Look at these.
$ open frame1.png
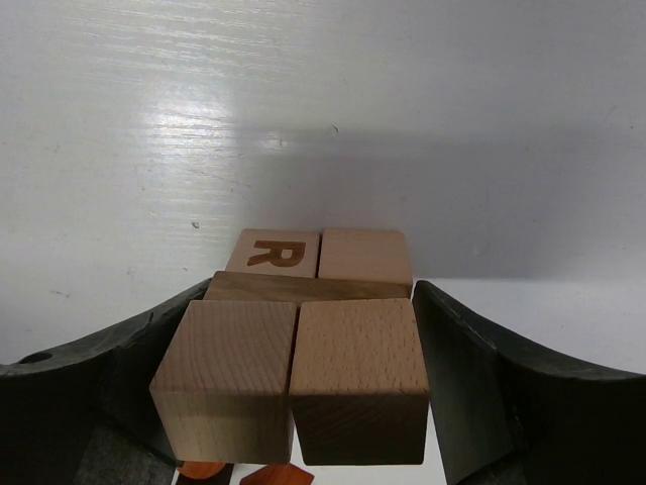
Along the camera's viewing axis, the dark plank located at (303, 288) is 0.118 m out.
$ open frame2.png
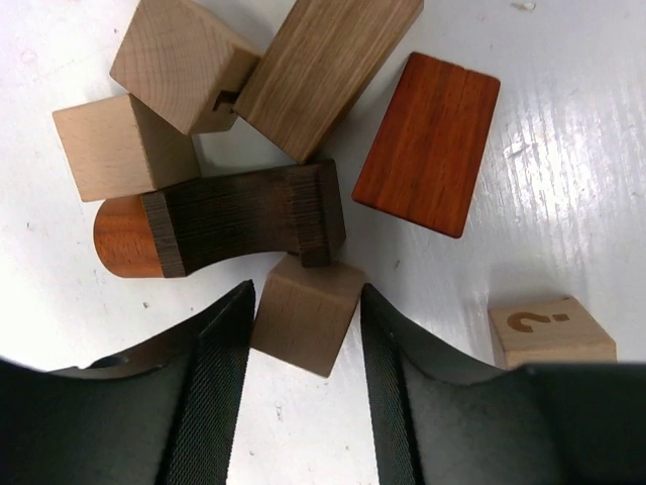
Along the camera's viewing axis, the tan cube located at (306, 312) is 0.130 m out.
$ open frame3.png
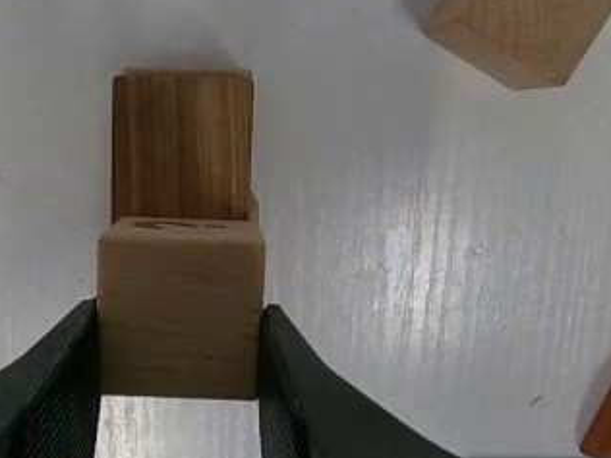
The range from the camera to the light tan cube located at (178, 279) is 0.130 m.
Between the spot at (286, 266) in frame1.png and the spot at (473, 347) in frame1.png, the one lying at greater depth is the spot at (286, 266) in frame1.png.
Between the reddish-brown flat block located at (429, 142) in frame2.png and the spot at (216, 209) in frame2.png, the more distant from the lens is the spot at (216, 209) in frame2.png.
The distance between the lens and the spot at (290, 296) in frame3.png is 0.212 m.
